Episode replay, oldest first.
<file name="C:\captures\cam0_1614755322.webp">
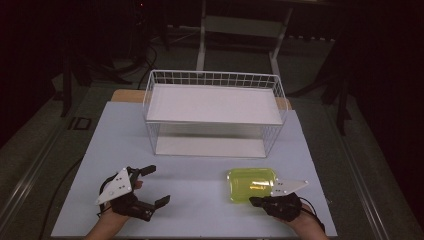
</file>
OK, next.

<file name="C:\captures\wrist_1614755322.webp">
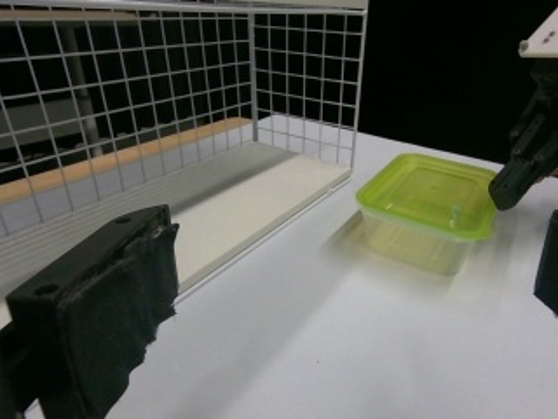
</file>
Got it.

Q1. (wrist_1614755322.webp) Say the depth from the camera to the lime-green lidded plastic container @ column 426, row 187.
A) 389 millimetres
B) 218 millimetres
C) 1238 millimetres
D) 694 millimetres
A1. A)

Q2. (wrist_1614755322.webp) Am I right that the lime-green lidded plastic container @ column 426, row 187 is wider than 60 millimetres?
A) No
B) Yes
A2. B)

